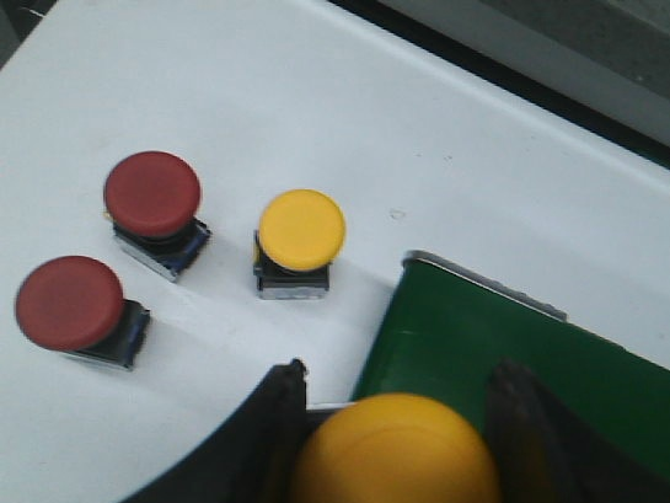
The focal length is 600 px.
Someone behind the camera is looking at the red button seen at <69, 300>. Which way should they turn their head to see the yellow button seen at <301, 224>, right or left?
right
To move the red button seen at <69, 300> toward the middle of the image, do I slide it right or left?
right
